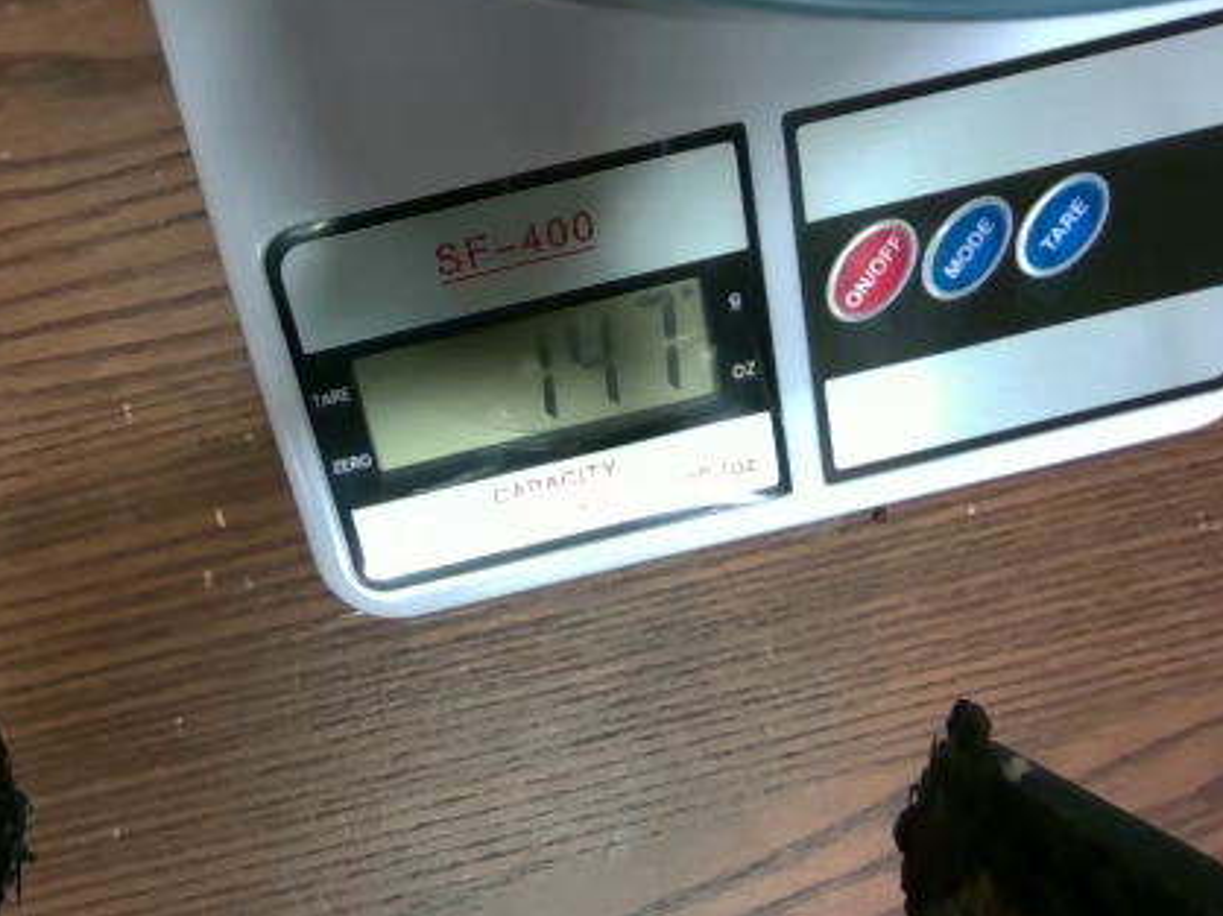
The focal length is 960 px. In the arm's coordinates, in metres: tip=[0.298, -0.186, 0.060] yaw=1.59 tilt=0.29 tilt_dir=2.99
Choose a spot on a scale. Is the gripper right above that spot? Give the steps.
Scale: at (1007, 355)
Spot straight below the gripper: (462, 603)
Gap right in the image ≈ 0.083 m
Gap up in the image ≈ 0.039 m
Image right, in the arm's axes = (cos(yaw), sin(yaw)) = (cos(1.59), sin(1.59)) = (-0.019, 1.000)
Image up, in the arm's axes = (-sin(yaw), cos(yaw)) = (-1.000, -0.019)
Move = gap right × image right + gap up × image up = 0.083 × (-0.019, 1.000) + 0.039 × (-1.000, -0.019) = (-0.041, 0.082) m
New position = tip + move = (0.298, -0.186) + (-0.041, 0.082) = (0.257, -0.104) m
Distance to move = √((-0.041)² + 0.082²) = 0.092 m
Lined up (within 0.02 m)? 0.092 ≥ 0.02, so no
